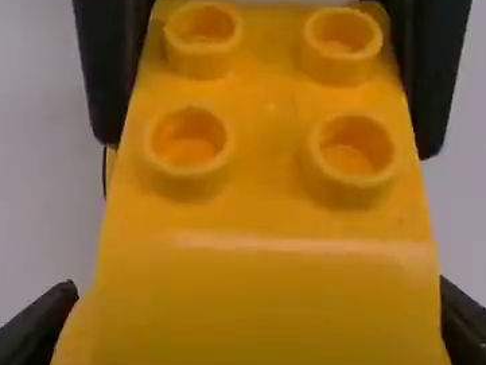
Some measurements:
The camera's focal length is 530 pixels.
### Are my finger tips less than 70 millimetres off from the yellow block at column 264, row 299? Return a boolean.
true

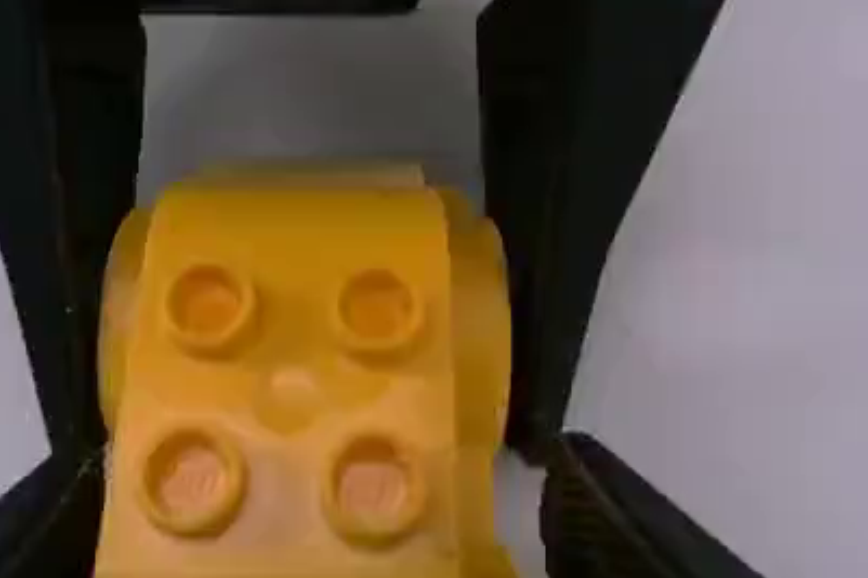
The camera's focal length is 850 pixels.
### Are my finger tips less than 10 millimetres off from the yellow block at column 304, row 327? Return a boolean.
false

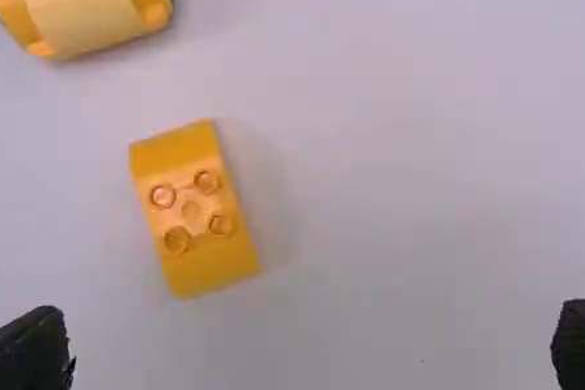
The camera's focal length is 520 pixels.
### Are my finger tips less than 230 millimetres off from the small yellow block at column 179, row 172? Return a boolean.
true

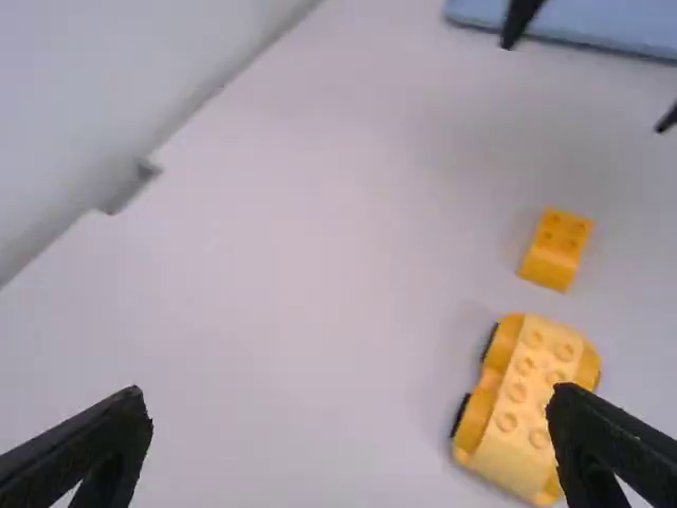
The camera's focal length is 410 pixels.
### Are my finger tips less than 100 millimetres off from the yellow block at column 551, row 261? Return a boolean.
false

